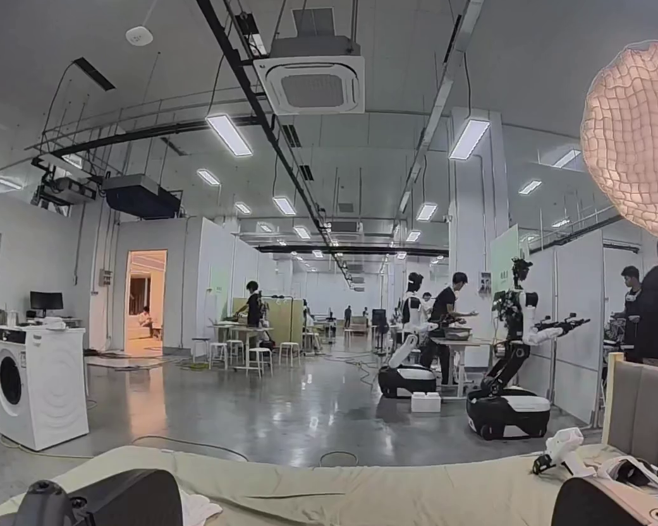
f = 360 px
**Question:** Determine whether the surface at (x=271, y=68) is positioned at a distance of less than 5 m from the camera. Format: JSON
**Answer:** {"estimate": true}

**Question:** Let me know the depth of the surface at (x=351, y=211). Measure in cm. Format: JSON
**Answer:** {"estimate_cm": 904.8}

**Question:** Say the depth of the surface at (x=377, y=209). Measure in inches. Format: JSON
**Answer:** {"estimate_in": 352.4}

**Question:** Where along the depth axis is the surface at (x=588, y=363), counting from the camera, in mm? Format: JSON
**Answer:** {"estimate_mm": 2517}

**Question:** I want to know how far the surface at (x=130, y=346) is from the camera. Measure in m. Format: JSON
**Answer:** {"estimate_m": 7.045}

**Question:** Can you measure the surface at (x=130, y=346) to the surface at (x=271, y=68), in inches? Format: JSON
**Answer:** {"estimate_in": 257.5}

